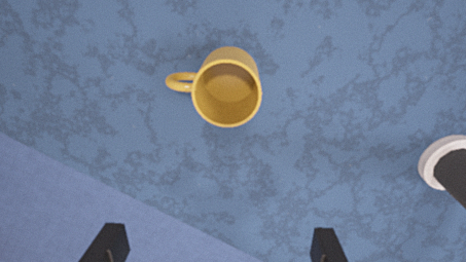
How much lateral travel brings the tool tip in line with the spot at x=282, y=6? Give it in inches. Digits only. Positive means right.
2.2
Check: the spot at x=398, y=164 lies to the left of the end effector?
No.
Say whether the mug is less than 18 in from the pincer tips.
Yes.
up or down in the picture so the gripper points at the spot at x=282, y=6
up
